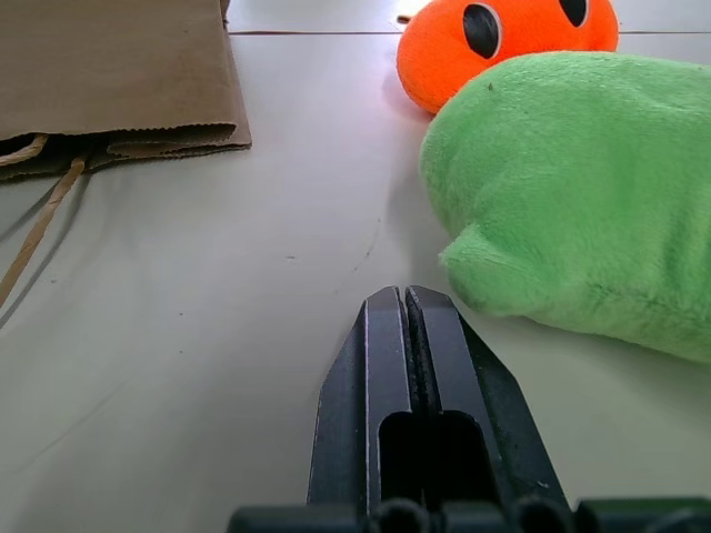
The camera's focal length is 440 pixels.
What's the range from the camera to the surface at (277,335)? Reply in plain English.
The depth is 11.2 cm.
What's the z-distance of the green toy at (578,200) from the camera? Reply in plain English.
About 9.1 cm.
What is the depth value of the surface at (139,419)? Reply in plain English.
About 9.8 cm from the camera.
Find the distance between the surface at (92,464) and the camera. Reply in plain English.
Looks like 9.2 cm.
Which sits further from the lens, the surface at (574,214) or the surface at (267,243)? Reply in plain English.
The surface at (267,243).
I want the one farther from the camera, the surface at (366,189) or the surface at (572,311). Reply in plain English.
The surface at (366,189) is the more distant one.
